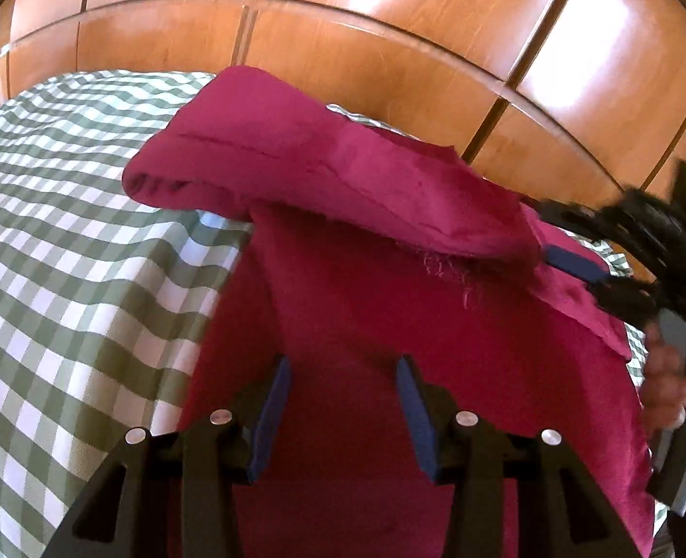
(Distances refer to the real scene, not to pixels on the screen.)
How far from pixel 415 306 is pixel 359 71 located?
0.382 meters

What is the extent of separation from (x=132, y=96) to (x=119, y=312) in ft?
1.117

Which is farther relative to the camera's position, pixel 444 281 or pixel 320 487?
pixel 444 281

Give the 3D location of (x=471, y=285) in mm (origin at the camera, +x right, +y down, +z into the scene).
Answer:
(88, 4, 191)

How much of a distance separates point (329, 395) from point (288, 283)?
0.058 meters

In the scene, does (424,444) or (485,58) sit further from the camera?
(485,58)

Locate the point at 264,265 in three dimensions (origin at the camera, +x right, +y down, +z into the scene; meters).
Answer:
(-0.040, -0.007, 0.148)

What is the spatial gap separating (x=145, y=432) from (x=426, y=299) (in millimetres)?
155

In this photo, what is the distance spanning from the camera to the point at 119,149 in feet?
0.652

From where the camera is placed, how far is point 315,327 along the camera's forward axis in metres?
0.135

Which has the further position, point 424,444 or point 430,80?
point 430,80

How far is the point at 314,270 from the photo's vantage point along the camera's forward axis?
156 mm

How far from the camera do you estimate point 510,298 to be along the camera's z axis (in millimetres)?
198

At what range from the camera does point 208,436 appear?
2.60 inches

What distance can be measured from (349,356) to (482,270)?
0.434 ft

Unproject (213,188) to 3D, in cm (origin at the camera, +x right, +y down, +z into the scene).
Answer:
(-7.0, -5.0, 14.7)

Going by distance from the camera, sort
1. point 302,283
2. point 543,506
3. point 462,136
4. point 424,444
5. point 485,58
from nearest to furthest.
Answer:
point 543,506, point 424,444, point 302,283, point 485,58, point 462,136

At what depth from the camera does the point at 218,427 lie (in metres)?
0.070

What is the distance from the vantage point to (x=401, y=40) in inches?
12.65

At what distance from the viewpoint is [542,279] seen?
20.8 centimetres

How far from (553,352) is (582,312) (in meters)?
0.071

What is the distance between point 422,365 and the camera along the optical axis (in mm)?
141

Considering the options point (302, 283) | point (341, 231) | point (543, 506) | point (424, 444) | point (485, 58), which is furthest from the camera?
point (485, 58)
